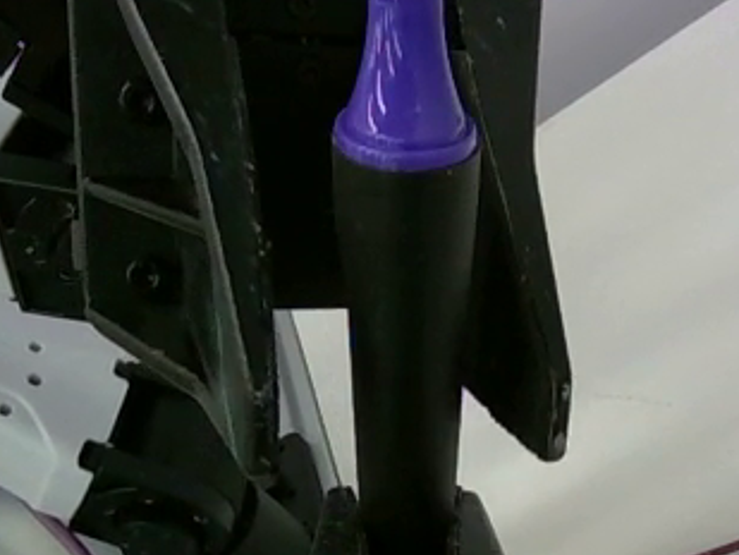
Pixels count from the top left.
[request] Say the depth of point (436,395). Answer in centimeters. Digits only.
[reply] 11.5
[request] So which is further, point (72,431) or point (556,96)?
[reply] point (556,96)
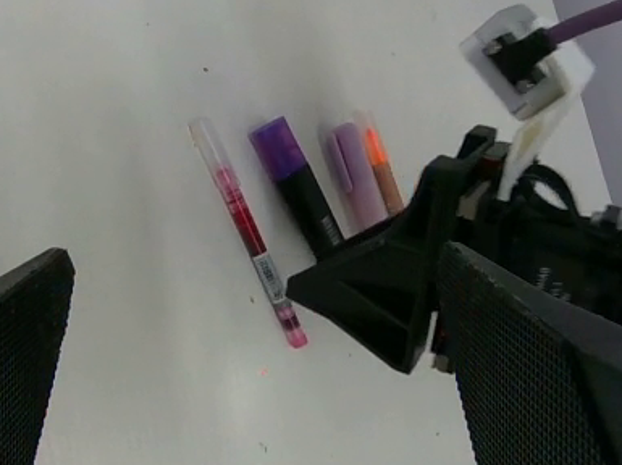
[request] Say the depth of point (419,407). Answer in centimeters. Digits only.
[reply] 44.3
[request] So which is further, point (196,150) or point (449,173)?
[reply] point (196,150)
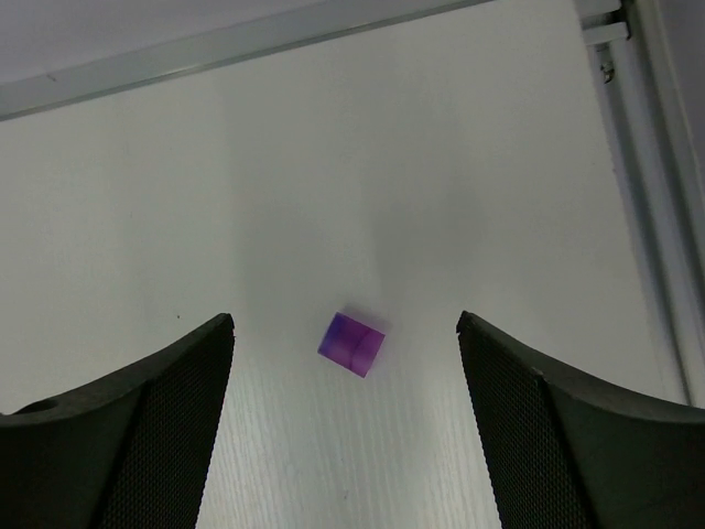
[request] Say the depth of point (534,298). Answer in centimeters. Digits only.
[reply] 24.7
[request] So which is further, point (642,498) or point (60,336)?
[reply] point (60,336)
